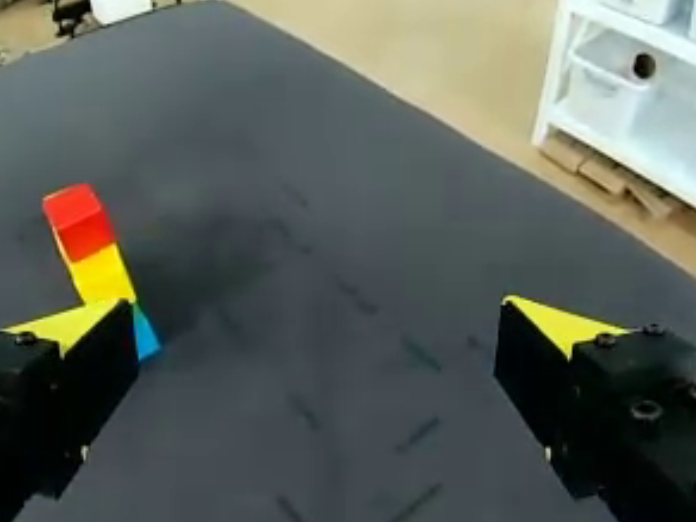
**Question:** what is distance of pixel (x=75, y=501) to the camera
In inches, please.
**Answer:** 10

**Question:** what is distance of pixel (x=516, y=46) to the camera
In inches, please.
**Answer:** 86

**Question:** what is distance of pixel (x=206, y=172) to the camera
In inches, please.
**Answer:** 18

